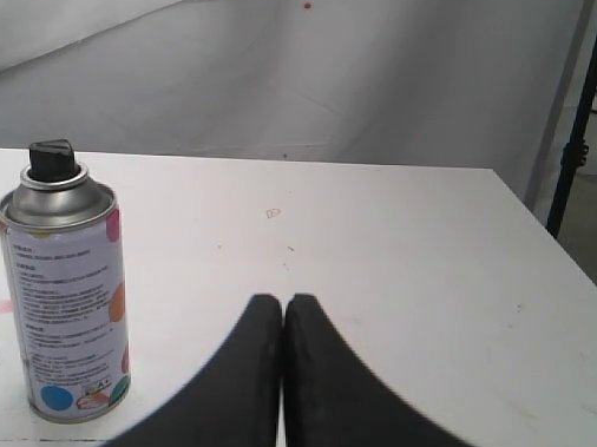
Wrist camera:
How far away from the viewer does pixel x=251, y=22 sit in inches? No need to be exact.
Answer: Approx. 35 inches.
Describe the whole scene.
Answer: A white tabletop with a few small marks fills most of the view, with a plain grey surface behind it. A metal can with a black top and a label with colourful spots stands on the left. Dark gripper fingers reach in from the bottom, and a thin black pole is at the right edge.
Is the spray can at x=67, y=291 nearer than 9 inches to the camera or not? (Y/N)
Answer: N.
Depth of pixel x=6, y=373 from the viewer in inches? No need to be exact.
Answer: Approx. 15 inches.
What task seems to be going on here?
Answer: The gripper may be about to pick up or move the can on the table, though it isn't holding anything yet.
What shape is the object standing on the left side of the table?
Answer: An upright cylinder
